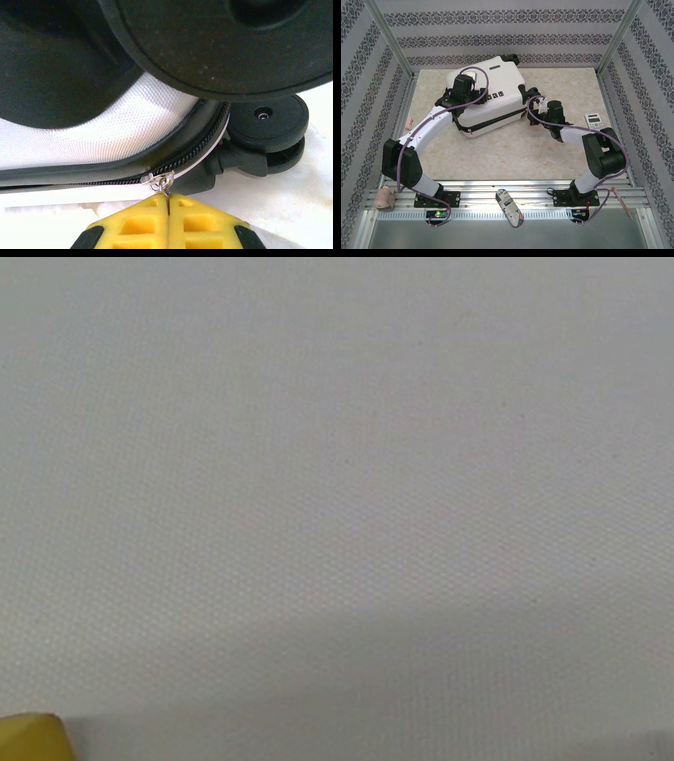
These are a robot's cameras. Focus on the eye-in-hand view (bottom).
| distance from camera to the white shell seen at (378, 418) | 13 centimetres |
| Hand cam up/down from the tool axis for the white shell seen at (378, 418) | up |
